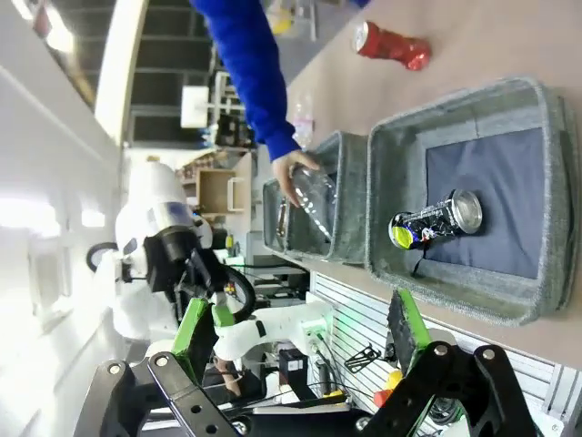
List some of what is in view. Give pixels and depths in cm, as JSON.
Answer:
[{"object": "counter", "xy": [509, 28], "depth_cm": 28.7}, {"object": "red can", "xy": [392, 48], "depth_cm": 41.2}]

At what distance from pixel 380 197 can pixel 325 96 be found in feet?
1.465

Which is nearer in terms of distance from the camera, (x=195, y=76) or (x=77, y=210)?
(x=77, y=210)

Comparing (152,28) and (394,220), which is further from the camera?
(152,28)

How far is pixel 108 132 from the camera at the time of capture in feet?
15.073

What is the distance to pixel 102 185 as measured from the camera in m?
4.279

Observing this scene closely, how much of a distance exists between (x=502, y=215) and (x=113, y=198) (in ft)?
18.040

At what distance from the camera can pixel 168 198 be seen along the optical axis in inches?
19.38

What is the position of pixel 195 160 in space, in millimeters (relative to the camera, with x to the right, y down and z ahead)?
(-1447, -975, 4811)

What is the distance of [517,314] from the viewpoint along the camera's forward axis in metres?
0.248

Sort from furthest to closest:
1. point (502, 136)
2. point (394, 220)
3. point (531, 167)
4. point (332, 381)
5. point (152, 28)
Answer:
point (152, 28), point (332, 381), point (394, 220), point (502, 136), point (531, 167)

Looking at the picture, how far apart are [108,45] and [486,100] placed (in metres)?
5.827

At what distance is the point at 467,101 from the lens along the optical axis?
0.992ft

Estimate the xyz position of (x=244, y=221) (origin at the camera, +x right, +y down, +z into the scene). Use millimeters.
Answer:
(-354, -27, 2448)

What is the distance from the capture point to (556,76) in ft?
0.794

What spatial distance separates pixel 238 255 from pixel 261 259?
187mm

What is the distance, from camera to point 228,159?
488.8 centimetres

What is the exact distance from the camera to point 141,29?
15.617 ft
